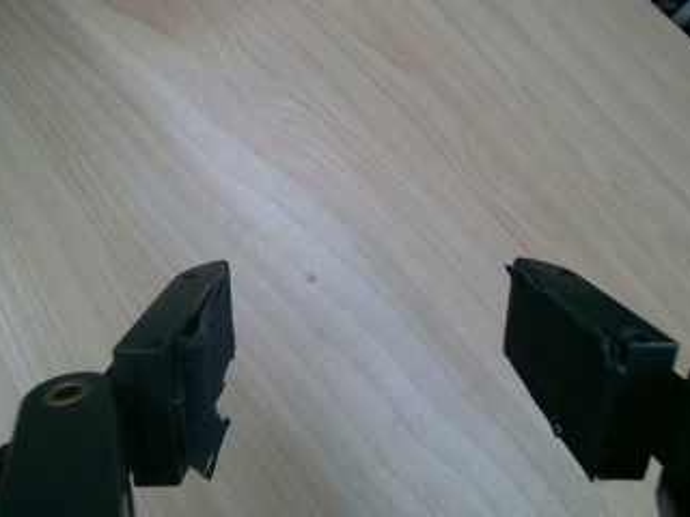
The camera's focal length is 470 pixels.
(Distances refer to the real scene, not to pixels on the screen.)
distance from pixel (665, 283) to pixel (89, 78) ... 29.7 cm
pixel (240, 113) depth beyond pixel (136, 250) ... 4.0 cm
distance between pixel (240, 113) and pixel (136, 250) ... 8.2 cm
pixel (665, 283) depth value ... 24.7 cm
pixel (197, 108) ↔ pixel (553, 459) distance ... 21.3 cm
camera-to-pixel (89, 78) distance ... 20.1 cm
